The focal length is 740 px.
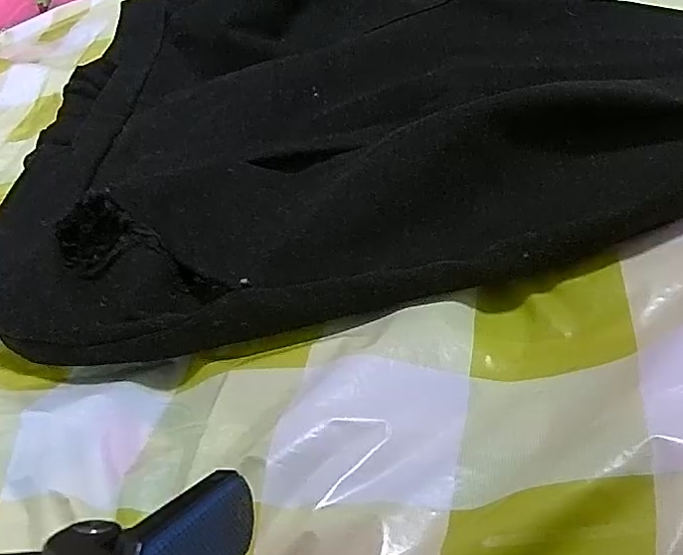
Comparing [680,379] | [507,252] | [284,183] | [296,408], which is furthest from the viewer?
[284,183]

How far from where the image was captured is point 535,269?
0.247 metres

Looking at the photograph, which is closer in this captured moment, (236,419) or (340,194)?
(236,419)

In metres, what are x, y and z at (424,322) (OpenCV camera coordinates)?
(0.027, 0.015, 0.241)

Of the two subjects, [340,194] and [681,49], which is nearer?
[340,194]

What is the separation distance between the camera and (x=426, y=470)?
0.191 metres

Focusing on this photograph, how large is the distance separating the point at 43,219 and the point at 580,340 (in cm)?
23.2

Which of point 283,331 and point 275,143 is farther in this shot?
point 275,143

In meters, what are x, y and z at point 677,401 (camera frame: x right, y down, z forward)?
(0.089, 0.033, 0.182)

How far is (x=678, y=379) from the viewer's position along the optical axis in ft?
0.616

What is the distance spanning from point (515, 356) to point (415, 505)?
65mm

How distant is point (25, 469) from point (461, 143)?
200mm

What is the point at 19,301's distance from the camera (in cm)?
28.0

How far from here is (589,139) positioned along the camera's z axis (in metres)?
0.286

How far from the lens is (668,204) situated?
0.246 meters

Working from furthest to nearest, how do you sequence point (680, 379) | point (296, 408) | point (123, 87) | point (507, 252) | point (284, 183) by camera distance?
point (123, 87)
point (284, 183)
point (507, 252)
point (296, 408)
point (680, 379)

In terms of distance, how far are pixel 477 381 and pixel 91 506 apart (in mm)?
125

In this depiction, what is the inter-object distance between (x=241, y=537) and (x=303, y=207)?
0.171 metres

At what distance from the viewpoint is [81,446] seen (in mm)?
234

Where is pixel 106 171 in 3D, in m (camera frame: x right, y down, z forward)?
(-0.115, -0.051, 0.344)

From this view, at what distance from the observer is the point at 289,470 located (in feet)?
0.650

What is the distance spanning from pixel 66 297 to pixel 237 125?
124 millimetres

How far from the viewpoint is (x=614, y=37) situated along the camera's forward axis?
36.1 cm
